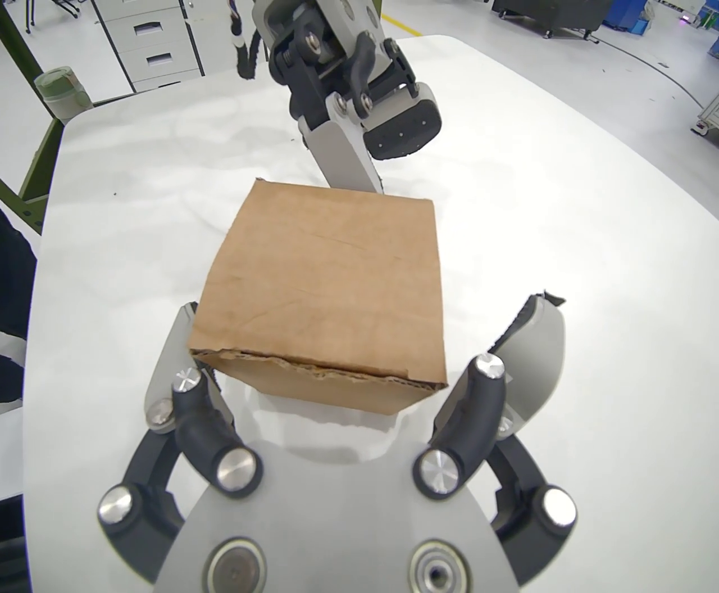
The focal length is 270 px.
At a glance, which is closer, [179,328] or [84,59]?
[179,328]

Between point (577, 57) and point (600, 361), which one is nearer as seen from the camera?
point (600, 361)

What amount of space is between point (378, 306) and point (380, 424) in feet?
0.309

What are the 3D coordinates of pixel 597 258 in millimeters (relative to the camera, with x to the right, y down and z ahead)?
(203, -24, 200)

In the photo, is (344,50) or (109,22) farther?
(109,22)

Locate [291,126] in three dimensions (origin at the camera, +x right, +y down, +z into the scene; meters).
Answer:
(-0.059, -0.178, 0.290)

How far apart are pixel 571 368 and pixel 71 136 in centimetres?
54.2

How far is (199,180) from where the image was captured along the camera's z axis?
0.822ft

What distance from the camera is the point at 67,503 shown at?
0.131 metres

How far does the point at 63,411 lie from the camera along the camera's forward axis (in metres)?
0.155

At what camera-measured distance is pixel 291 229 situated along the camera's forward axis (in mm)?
102

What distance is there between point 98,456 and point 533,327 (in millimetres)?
221

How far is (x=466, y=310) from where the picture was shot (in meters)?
0.182

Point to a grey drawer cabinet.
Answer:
(153, 40)

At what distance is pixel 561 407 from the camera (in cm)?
15.0

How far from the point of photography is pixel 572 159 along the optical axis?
0.853ft

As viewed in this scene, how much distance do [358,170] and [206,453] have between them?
11.4cm

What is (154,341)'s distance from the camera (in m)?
0.176

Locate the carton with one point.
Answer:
(331,271)
